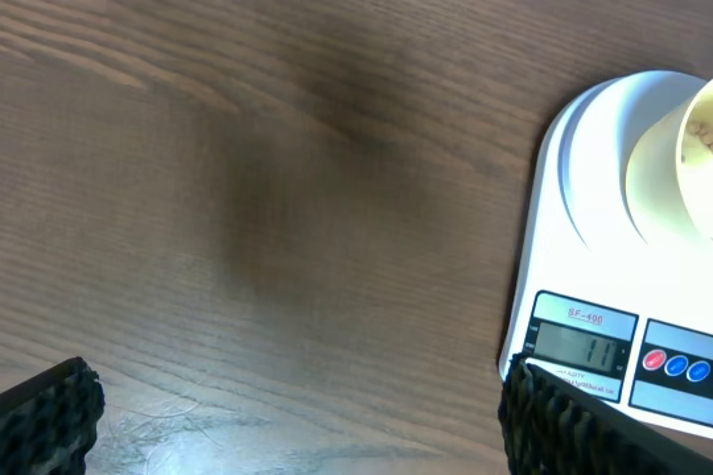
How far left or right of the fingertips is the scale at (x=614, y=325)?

190 millimeters to the right.

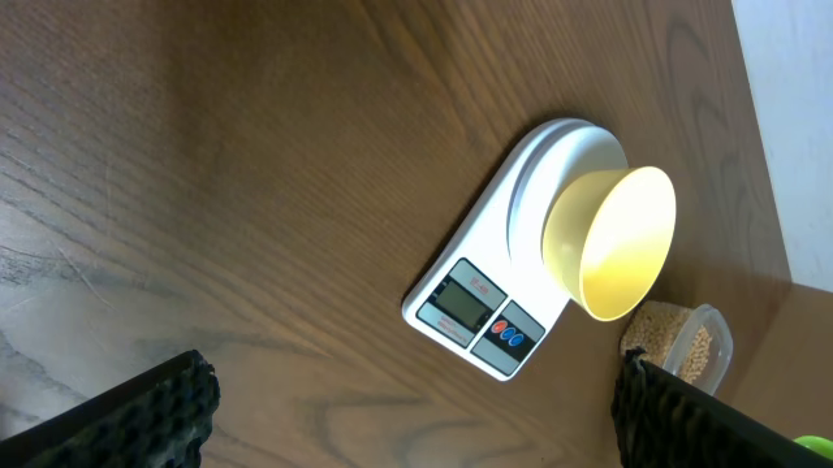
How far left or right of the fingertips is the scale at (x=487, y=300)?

53 millimeters to the right.

